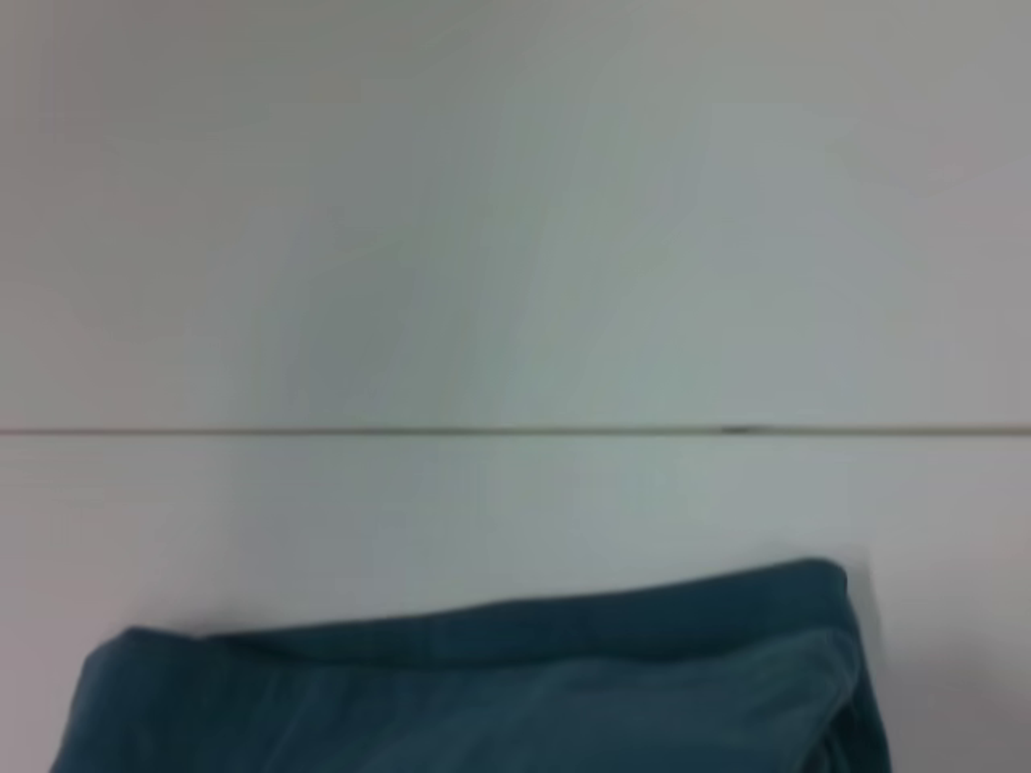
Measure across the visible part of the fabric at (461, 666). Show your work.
Actual span ≈ 25.2 cm
Edge pixels: (84, 666), (864, 666)
Span in pixels = 864 - 84 = 780 px
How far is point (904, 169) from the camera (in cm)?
37.5
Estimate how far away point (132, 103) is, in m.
0.569
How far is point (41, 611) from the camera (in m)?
0.367
